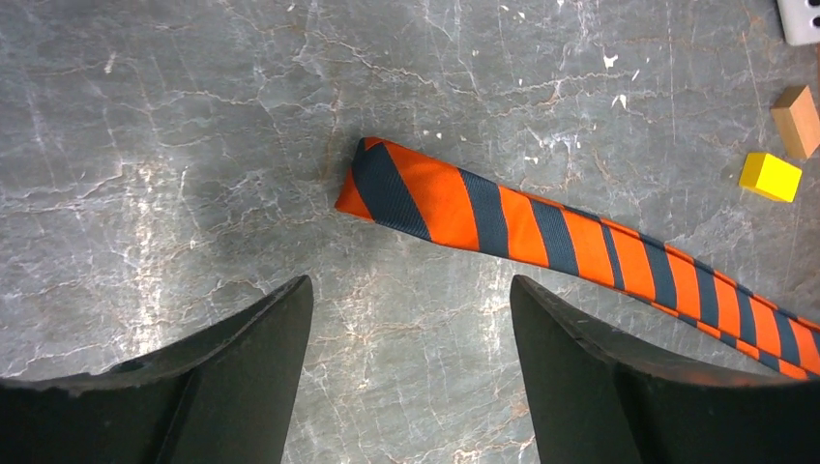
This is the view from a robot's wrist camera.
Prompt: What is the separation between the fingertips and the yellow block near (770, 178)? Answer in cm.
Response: The gap is 30.2 centimeters.

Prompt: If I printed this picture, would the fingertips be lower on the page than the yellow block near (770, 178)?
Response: Yes.

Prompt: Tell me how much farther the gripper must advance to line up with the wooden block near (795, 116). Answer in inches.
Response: Close to 6.8 inches.

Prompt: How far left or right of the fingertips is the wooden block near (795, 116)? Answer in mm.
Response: Looks like 275 millimeters to the right.

